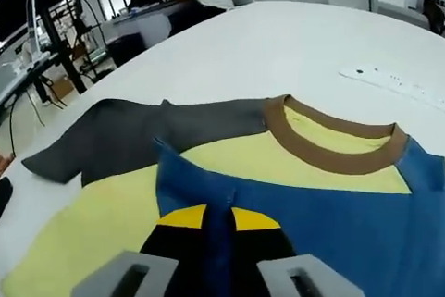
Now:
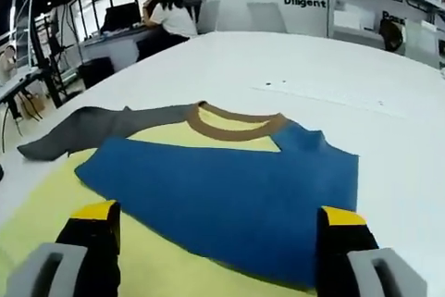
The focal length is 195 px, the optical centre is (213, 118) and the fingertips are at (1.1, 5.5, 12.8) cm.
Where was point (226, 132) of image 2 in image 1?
[334, 157]
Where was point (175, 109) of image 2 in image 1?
[243, 107]
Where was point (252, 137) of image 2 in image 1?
[373, 168]
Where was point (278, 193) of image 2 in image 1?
[420, 267]
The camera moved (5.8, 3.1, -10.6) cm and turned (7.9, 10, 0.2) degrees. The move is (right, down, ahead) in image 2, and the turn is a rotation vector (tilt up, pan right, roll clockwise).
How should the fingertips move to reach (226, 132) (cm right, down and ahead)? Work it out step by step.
Same point in image 1: (334, 157)
Lens distortion: too large to triangulate
Estimated depth ≈ 24.3 cm
Right of the camera = (x − centre x) × depth / focal length = (226 − 213) × 24.3 / 195 = 1.6 cm
Down from the camera = (y − centre y) × depth / focal length = (132 − 118) × 24.3 / 195 = 1.7 cm
Offset = (right, down, depth) − fingertips = (1.6, 1.7, 24.3) − (1.1, 5.5, 12.8) = (0.5, -3.8, 11.5) cm
Would closing now pinch that exact spot? no
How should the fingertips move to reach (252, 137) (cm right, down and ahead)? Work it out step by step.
Same point in image 1: (373, 168)
Lens distortion: too large to triangulate
Estimated depth ≈ 23.0 cm
Right of the camera = (x − centre x) × depth / focal length = (252 − 213) × 23.0 / 195 = 4.6 cm
Down from the camera = (y − centre y) × depth / focal length = (137 − 118) × 23.0 / 195 = 2.2 cm
Offset = (right, down, depth) − fingertips = (4.6, 2.2, 23.0) − (1.1, 5.5, 12.8) = (3.5, -3.3, 10.2) cm
Would closing now pinch that exact spot? no
